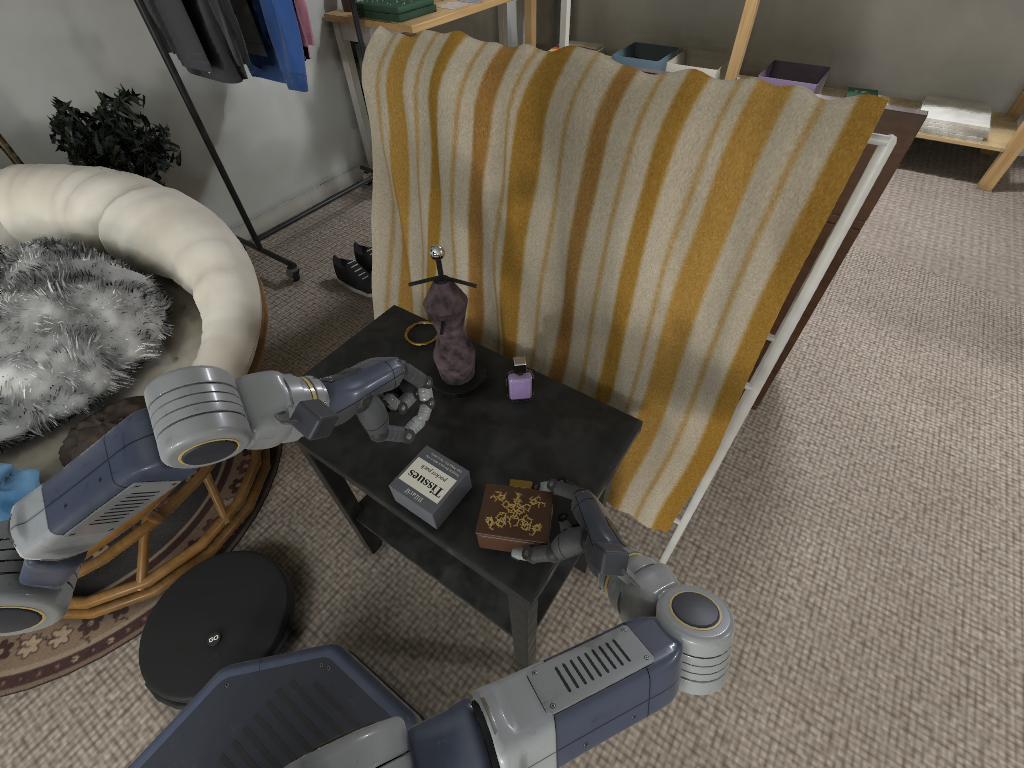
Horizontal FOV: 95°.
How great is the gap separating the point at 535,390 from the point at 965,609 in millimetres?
1196

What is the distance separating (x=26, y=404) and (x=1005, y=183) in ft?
12.988

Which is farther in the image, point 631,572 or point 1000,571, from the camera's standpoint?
point 1000,571

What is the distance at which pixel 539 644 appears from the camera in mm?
1085

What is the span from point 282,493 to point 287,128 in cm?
182.2

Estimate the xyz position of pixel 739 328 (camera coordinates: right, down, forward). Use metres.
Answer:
(0.317, -0.077, 0.651)

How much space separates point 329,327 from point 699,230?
155.4cm

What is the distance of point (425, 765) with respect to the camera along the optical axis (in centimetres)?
33.9

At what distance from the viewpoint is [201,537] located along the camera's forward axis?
121.4cm

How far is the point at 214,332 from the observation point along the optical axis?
0.965m

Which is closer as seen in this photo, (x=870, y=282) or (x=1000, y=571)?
(x=1000, y=571)

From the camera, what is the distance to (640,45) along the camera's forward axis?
126.64 inches

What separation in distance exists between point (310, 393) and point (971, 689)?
145.5 centimetres

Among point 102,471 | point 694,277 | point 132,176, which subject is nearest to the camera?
point 102,471

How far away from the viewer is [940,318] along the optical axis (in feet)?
5.837

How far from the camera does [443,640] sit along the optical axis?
1.096 m

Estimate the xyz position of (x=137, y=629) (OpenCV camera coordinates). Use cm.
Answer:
(-90.3, 59.2, 112.6)

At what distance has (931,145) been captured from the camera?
9.124 ft

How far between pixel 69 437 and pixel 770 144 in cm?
117.1

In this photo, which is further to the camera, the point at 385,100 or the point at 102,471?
the point at 385,100

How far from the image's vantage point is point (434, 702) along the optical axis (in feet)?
3.333

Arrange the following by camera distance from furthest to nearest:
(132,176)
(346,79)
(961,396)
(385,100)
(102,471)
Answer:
(346,79)
(961,396)
(132,176)
(385,100)
(102,471)

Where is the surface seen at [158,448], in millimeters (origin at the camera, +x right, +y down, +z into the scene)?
(-275, 50, 364)
